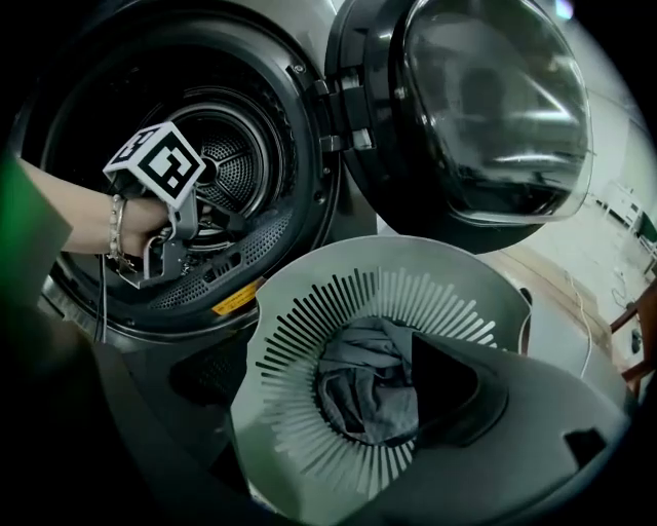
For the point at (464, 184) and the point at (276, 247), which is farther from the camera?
point at (276, 247)
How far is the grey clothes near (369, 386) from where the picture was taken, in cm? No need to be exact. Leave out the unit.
22
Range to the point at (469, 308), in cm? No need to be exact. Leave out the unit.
17
